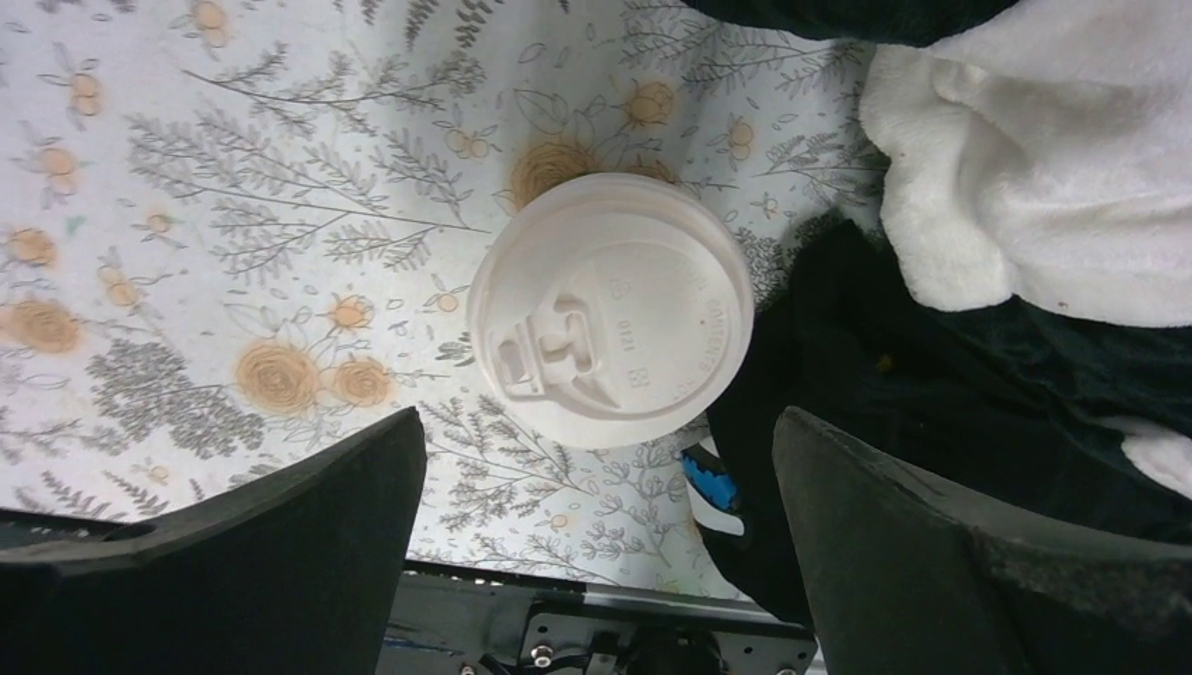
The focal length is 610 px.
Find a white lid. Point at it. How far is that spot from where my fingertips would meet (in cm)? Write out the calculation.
Where the fingertips would meet: at (598, 419), depth ≈ 14.9 cm
White lid: at (610, 298), depth ≈ 18.0 cm
Ahead = object depth - fingertip depth = 18.0 - 14.9 = 3.1 cm
Right of the fingertips ≈ 0.3 cm
Down from the fingertips ≈ -3.2 cm
Distance = sqrt(ahead^2 + right^2 + down^2) = sqrt(3.1^2 + 0.3^2 + (-3.2)^2) = 4.5 cm
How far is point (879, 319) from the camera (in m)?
0.28
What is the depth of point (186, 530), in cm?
7.6
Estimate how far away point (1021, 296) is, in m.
0.23
